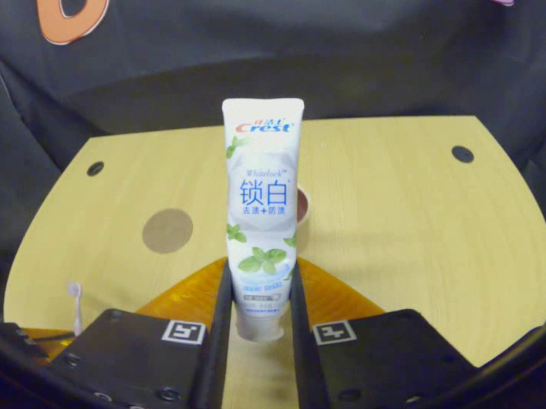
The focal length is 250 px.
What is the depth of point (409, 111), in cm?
41.3
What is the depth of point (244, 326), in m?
0.118
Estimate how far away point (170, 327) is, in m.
0.066
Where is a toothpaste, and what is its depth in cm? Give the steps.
Location: (260, 119)
Endpoints: (227, 220), (295, 220)
Apparent size = 295 − 227 = 68 px
Real size ≈ 3.1 cm
Depth = focal length × real size ÷ apparent size = 250 × 3.1 ÷ 68 = 11.4 cm
